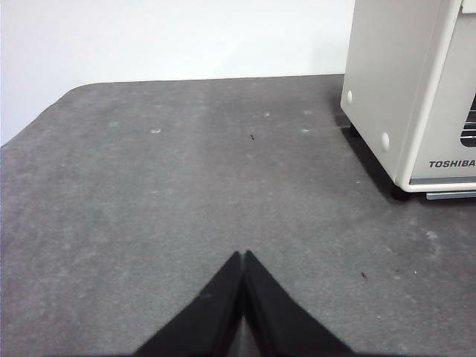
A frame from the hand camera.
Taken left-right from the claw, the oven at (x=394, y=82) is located 137 millimeters right.
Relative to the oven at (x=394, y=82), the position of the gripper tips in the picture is lower.
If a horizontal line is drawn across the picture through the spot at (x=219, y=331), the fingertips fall above it.
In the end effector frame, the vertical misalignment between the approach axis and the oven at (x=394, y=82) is 45 millimeters up.
